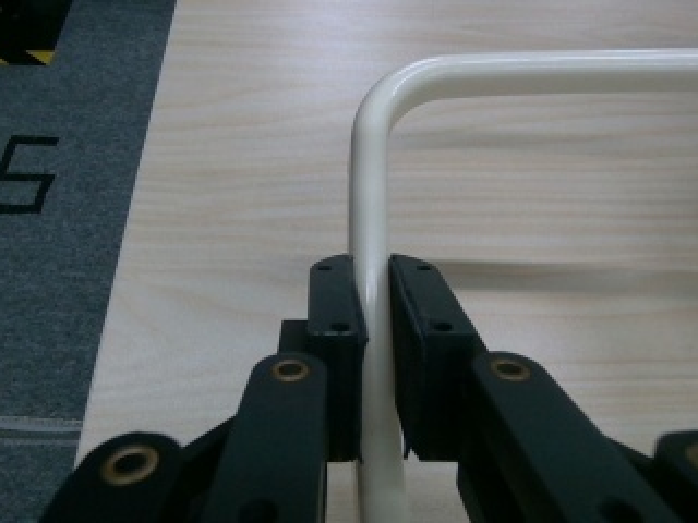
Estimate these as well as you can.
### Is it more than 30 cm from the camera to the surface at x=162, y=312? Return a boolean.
false

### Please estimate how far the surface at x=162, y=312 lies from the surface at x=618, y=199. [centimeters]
20.9

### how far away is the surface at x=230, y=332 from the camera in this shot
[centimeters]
17.5

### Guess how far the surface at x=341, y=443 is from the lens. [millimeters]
81

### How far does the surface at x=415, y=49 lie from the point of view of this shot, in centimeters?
26.4

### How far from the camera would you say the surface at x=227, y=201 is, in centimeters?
20.2

